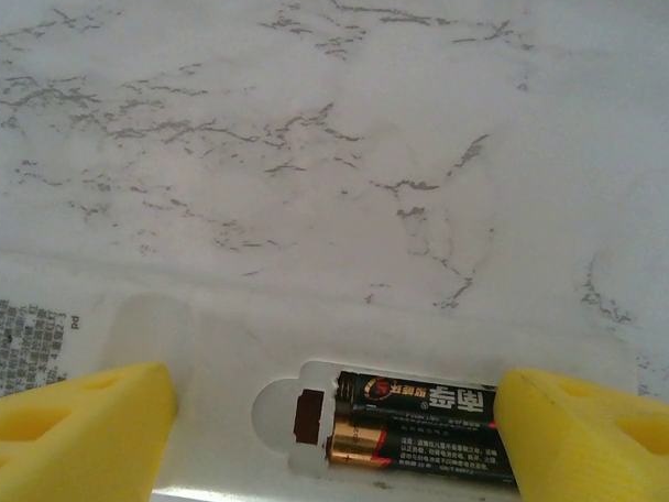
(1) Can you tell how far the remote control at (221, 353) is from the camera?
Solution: Roughly 9.8 cm
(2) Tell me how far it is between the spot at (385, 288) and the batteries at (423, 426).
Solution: Roughly 3.4 cm
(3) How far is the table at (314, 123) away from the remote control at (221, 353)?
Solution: Roughly 6.0 cm
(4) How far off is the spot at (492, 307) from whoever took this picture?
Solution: Roughly 10.9 cm
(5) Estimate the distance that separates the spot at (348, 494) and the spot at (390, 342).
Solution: Roughly 3.6 cm
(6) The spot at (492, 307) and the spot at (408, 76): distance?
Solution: Roughly 6.2 cm
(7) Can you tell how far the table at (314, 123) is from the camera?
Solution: Roughly 10.9 cm
